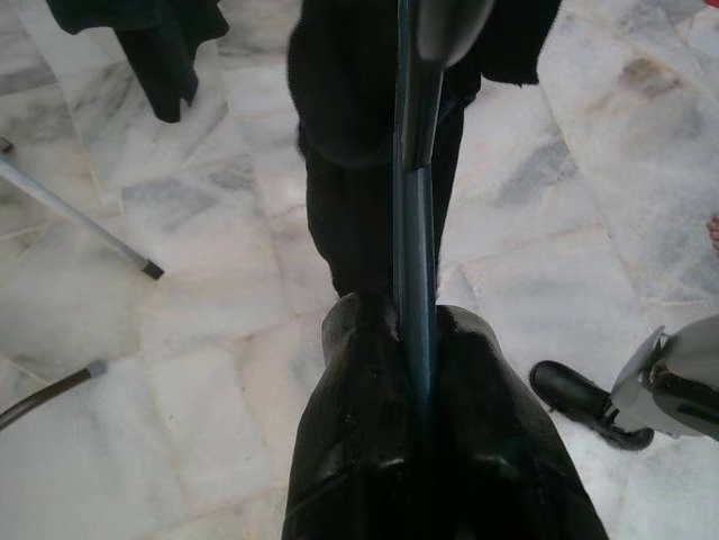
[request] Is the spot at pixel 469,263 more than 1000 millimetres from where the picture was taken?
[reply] No
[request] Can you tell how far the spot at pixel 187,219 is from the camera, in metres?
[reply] 0.837
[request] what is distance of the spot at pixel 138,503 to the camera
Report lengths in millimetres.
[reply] 705
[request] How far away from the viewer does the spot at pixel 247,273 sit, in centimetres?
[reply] 80.5
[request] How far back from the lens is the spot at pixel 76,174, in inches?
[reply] 34.3
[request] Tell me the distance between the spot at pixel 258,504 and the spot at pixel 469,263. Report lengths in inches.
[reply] 20.2
